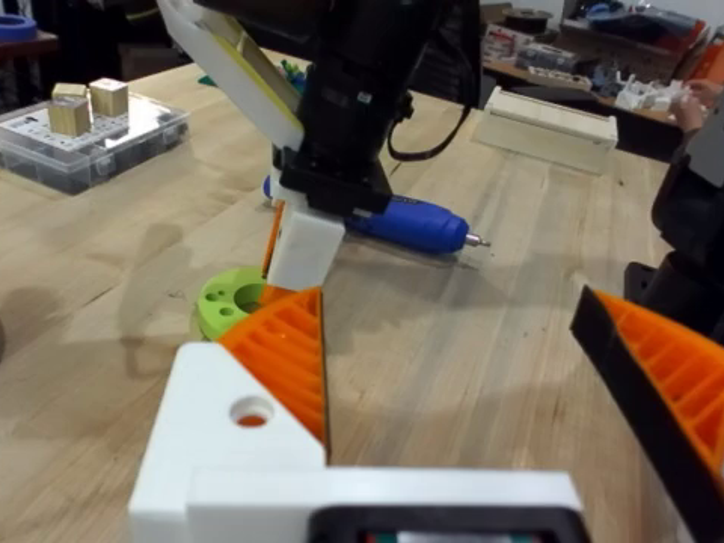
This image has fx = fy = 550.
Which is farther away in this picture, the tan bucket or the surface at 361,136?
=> can't see any tan bucket
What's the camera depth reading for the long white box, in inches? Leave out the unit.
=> 32.8
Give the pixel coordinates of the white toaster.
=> no white toaster in view
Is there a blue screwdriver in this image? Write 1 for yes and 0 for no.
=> 1
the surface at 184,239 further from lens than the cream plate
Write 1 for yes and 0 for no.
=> no cream plate in view
